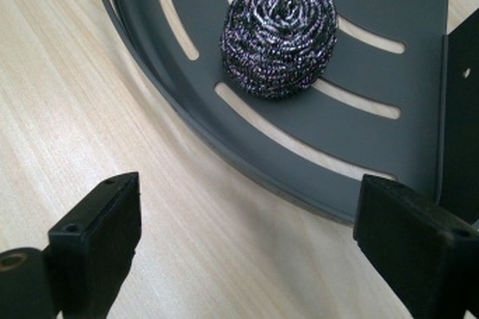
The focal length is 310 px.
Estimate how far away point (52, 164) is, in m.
0.19
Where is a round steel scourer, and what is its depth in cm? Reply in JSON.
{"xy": [279, 32], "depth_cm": 14.7}
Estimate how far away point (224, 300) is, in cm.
17.2
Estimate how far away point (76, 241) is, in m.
0.06
